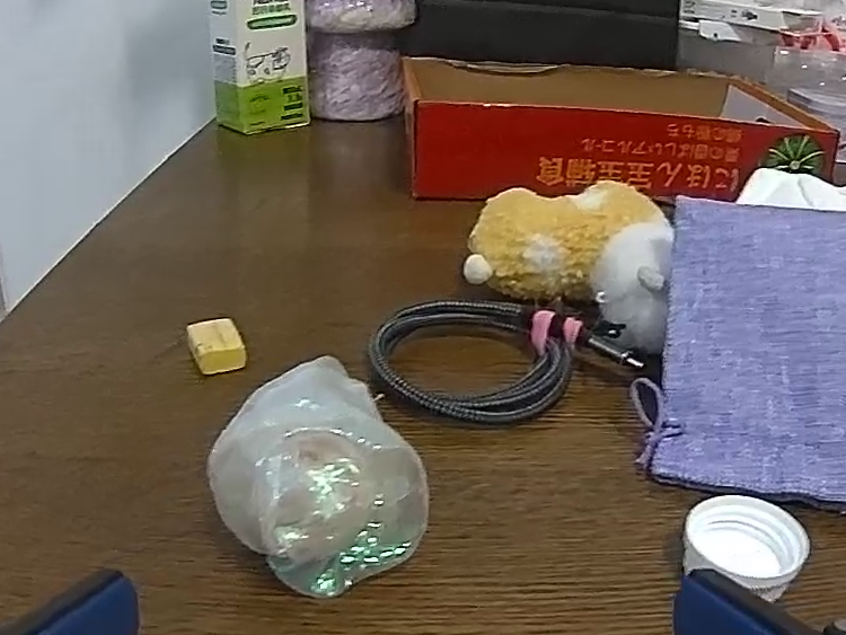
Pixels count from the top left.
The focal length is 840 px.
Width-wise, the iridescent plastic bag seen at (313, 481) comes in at 2.1 in.
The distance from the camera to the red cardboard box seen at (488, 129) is 22.2 in.
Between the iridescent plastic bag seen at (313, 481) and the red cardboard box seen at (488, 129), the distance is 15.6 in.
